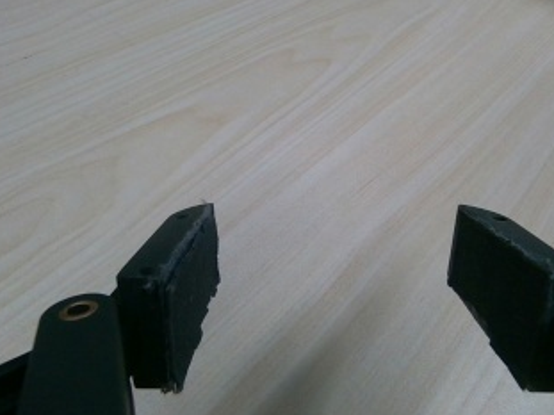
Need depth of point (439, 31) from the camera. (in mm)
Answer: around 257 mm
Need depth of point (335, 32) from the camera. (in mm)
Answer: around 246 mm
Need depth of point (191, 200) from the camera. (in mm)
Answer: around 167 mm
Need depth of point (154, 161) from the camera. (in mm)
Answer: around 178 mm
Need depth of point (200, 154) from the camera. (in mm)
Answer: around 182 mm
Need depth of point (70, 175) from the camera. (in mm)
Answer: around 171 mm
